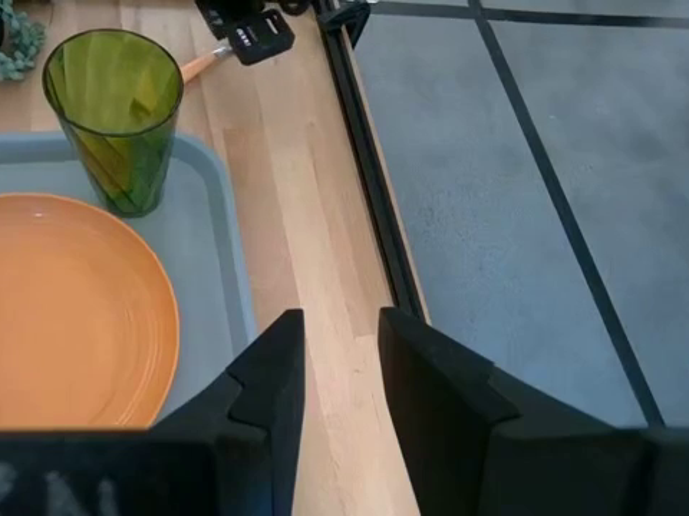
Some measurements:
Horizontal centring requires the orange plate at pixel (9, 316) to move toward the right.
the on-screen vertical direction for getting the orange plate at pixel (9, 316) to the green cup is up
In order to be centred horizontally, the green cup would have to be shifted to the right.
